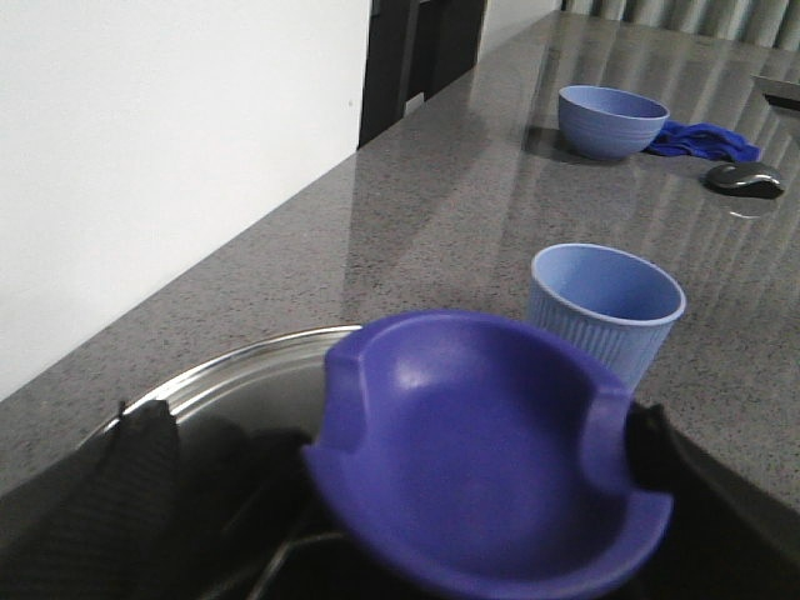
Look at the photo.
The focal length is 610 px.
The purple lid knob - right of the hand or not? (Y/N) Y
